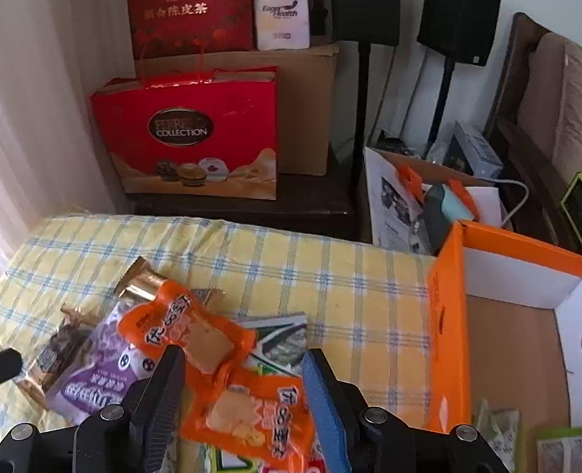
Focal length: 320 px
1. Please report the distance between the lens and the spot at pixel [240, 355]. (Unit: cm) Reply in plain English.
From the lens, the spot at pixel [240, 355] is about 19.2 cm away.
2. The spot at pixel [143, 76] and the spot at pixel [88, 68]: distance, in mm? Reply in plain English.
The spot at pixel [143, 76] and the spot at pixel [88, 68] sit about 107 mm from each other.
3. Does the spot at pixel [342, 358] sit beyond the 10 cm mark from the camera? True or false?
true
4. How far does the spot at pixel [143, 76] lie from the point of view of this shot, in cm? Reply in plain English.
The range from the camera to the spot at pixel [143, 76] is 48.5 cm.
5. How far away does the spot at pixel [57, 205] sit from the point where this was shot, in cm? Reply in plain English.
The spot at pixel [57, 205] is at a depth of 35.9 cm.
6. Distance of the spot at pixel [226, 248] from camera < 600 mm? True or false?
true
